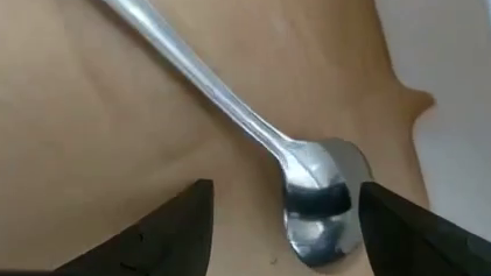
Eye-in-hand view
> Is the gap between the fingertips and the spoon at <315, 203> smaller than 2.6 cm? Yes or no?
yes
